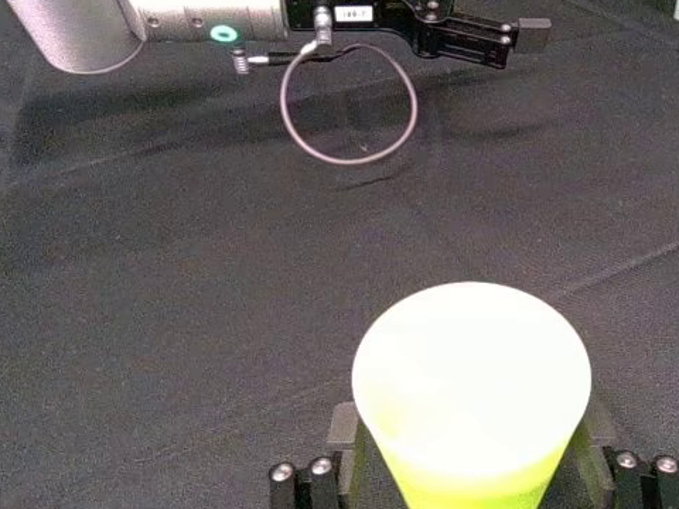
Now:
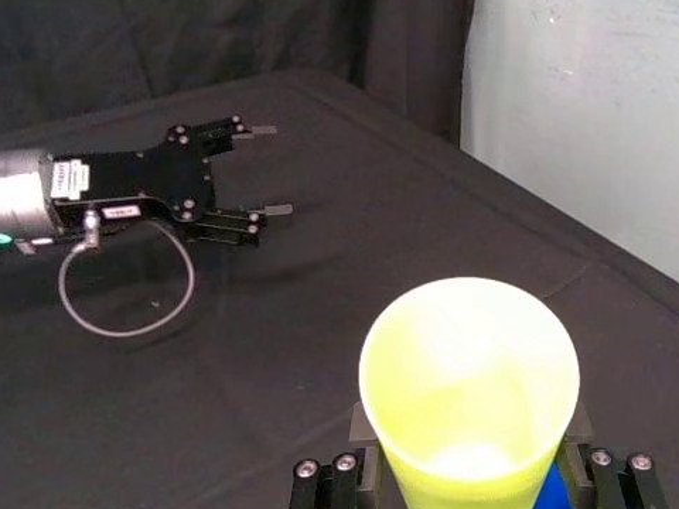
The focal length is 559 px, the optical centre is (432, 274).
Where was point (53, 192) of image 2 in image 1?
out of view
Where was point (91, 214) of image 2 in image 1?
[322, 11]
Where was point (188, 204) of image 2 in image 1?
[432, 4]
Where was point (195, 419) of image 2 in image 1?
[421, 259]
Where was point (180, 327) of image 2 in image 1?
[392, 171]
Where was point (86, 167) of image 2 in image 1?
out of view
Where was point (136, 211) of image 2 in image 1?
[369, 14]
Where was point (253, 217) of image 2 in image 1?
[506, 27]
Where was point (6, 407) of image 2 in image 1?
[217, 229]
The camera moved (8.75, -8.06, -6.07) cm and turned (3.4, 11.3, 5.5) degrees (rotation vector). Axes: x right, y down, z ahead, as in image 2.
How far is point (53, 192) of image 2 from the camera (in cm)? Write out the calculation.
Match in image 1: out of view, so can't triangulate
Estimated depth ≈ 35.2 cm
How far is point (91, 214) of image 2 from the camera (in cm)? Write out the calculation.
Match in image 1: (322, 11)
Lens distortion: small
Without the rotation = (322, 11) rotated by (-3.4, -11.3, -5.5) degrees = (181, 52)
Shift in y = 52 - 214 = -162 px
Pixels from centre = 52 - 274 = -222 px
Depth = (focal length × move down - pixels from centre × move ahead) / shift = (559 × (-8.06) - (-222) × (-6.07)) / (-162) = (-4505.54 - 1347.54) / (-162) = -5853.08 / (-162) = 36.1 cm
